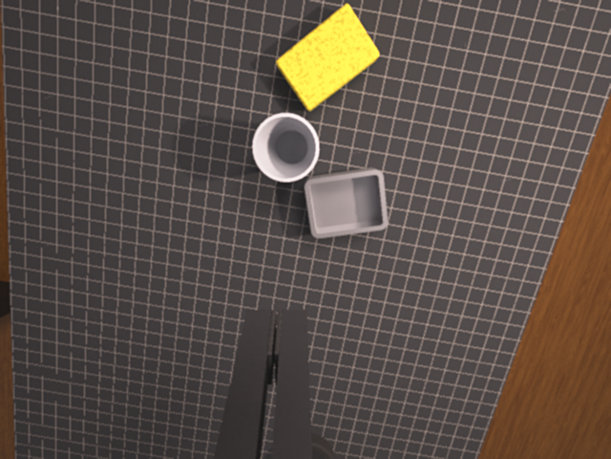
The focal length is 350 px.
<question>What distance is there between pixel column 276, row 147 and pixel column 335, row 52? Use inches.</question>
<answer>4.9 inches</answer>
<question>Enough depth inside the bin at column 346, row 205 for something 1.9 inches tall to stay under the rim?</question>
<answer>nope</answer>
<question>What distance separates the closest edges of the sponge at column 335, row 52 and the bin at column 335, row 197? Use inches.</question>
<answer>3.0 inches</answer>
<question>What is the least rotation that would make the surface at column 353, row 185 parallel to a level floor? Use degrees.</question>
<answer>0 degrees</answer>
